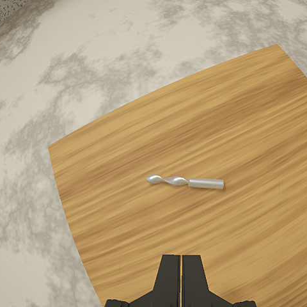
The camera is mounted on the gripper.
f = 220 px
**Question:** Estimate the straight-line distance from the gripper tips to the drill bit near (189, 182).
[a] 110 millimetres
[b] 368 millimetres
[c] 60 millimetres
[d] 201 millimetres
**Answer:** [a] 110 millimetres

